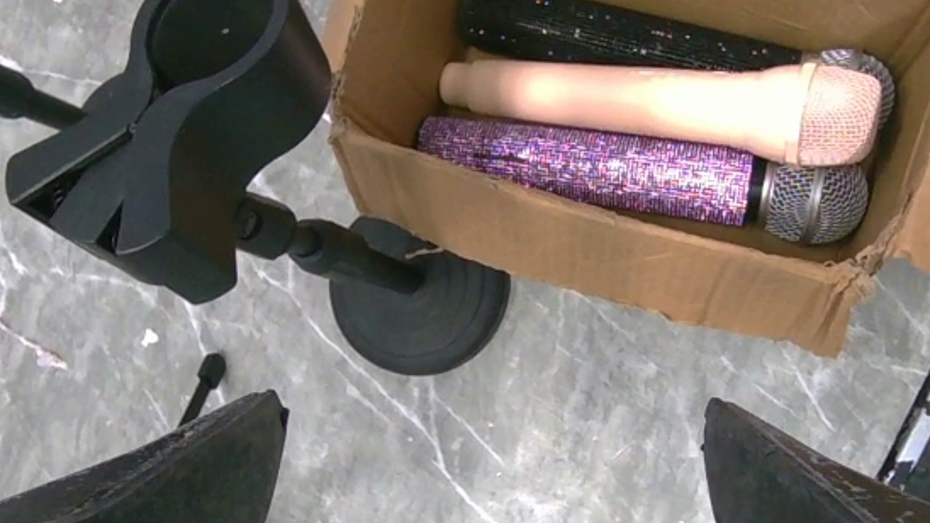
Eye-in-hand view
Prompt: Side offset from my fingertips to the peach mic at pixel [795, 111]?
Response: 127 mm to the right

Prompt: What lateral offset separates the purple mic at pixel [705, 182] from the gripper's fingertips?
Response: 98 mm to the right

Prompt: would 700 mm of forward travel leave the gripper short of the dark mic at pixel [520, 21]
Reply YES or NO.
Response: NO

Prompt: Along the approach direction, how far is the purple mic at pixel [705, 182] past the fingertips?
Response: about 213 mm

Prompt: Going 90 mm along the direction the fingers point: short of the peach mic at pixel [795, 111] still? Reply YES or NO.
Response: YES

